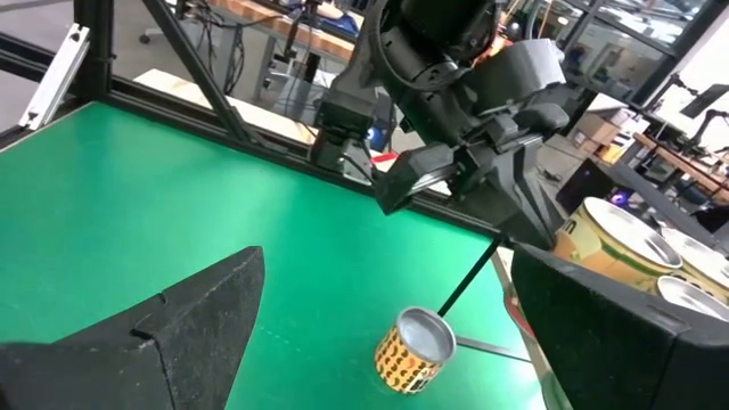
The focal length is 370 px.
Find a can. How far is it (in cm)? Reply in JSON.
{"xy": [416, 347], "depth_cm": 34.5}
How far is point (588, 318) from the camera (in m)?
0.076
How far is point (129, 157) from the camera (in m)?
0.483
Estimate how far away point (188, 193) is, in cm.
47.3
